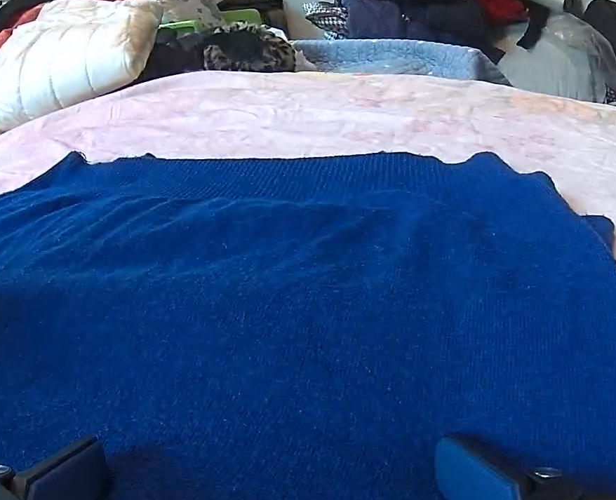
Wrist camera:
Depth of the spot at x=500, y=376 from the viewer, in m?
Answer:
0.152 m.
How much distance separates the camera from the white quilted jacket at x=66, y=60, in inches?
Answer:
26.8 in.
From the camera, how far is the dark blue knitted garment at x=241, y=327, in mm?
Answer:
185 mm.
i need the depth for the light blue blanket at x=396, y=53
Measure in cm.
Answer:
84.7 cm.
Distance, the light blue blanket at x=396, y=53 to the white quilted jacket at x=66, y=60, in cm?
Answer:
53.0 cm.
